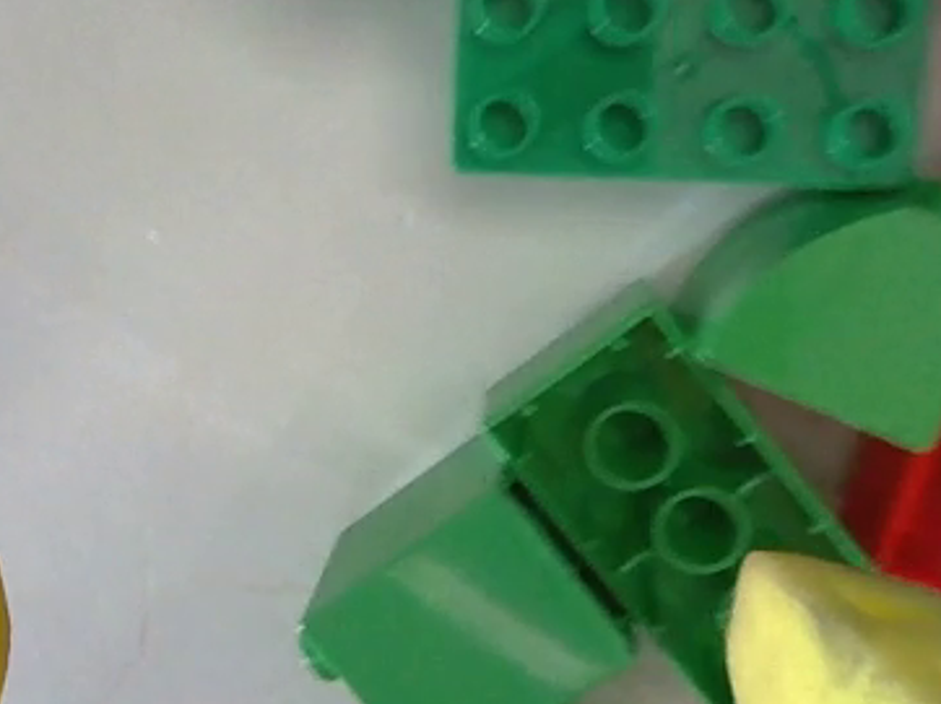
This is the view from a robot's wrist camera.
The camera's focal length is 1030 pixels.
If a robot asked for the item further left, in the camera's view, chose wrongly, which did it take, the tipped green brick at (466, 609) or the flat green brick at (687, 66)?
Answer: the flat green brick
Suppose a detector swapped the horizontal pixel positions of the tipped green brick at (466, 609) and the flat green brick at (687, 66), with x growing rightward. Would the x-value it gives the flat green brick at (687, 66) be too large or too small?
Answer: too small
